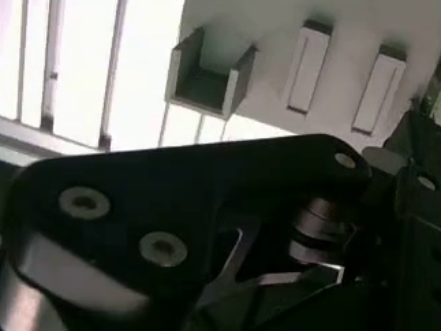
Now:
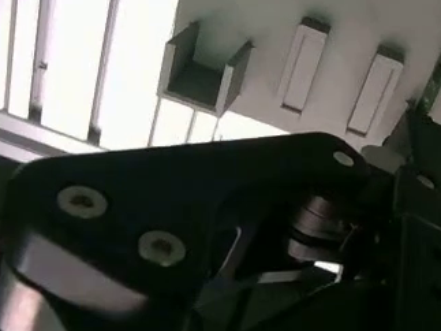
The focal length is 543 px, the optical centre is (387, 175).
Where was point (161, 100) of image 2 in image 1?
[169, 105]
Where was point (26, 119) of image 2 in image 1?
[39, 128]
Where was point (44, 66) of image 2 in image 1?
[54, 76]
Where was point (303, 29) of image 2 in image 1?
[306, 31]
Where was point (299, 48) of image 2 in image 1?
[303, 50]
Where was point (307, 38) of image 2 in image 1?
[310, 41]
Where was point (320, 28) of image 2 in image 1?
[322, 29]
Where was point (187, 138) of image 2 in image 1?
[195, 142]
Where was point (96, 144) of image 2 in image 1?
[107, 150]
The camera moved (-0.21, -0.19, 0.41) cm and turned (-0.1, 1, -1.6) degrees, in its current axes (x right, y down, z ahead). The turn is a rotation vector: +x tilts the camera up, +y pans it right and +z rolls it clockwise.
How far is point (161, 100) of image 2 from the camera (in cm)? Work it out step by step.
In image 1: (169, 105)
Lens distortion: small
With the camera's turn undone = (169, 105) rotated by (0.1, -1, 1.6) degrees = (160, 97)
Disparity in y = 97 − 100 = -3 px, too small to triangulate
Estimated depth ≈ 35.5 cm
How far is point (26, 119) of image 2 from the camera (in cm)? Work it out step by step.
In image 1: (39, 128)
Lens distortion: too large to triangulate
Estimated depth ≈ 36.3 cm
